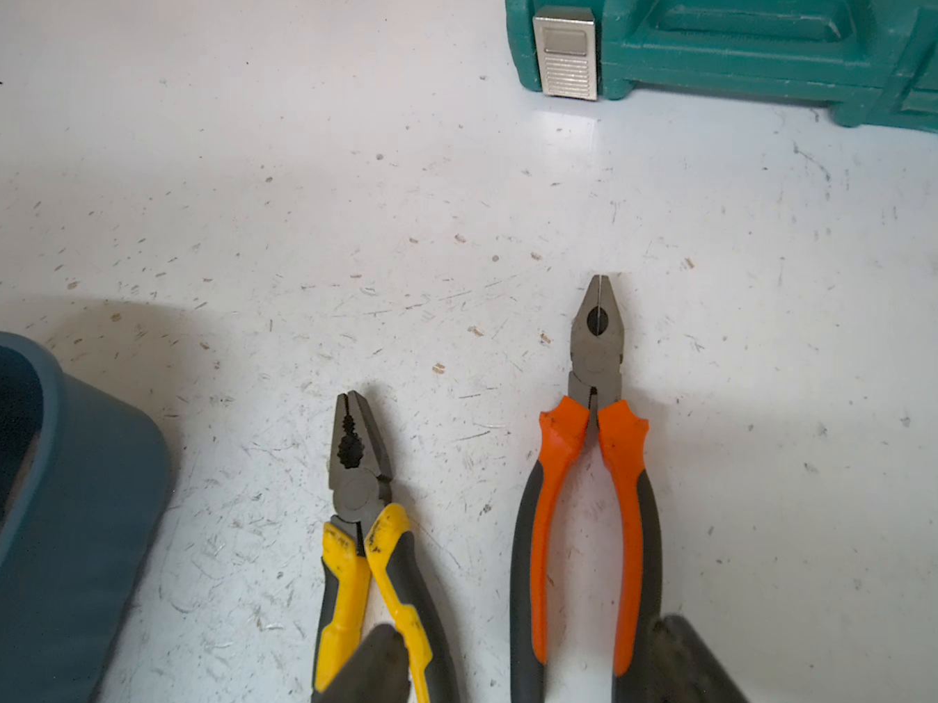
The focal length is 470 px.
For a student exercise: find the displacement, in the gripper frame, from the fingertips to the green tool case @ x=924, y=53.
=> 16.9 cm to the right, then 11.8 cm up, then 18.0 cm forward.
